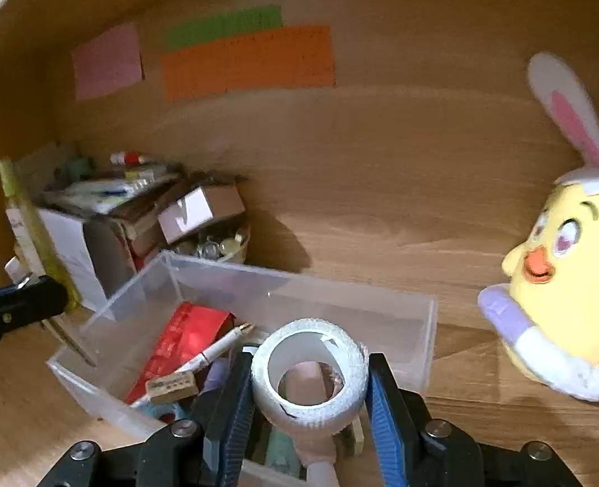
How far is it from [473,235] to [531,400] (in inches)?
7.02

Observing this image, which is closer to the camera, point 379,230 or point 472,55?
point 472,55

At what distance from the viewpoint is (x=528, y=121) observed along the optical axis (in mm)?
252

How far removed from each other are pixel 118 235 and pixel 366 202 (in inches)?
10.90

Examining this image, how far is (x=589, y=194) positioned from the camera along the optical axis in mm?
179

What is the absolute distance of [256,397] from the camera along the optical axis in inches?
4.07

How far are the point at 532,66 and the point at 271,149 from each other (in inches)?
10.93

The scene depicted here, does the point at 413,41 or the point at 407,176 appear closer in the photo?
the point at 413,41

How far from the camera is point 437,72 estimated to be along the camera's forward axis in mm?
266

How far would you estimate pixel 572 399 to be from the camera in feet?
0.674

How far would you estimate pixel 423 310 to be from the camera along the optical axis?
24.5 cm

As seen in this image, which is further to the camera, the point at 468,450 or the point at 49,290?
the point at 49,290

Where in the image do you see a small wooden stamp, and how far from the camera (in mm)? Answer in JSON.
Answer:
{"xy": [169, 387], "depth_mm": 233}

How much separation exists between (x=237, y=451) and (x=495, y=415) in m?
0.237

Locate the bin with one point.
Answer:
[420,333]

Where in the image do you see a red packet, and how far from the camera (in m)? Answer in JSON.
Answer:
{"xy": [186, 344], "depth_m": 0.286}

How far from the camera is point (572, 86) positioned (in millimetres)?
192

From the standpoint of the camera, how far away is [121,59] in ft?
1.184

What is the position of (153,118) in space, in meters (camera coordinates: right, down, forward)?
(-0.185, -0.163, 0.391)

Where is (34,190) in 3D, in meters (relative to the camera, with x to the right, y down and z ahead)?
(-0.365, -0.083, 0.367)

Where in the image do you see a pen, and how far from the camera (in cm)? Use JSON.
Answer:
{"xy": [215, 349], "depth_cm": 27.2}
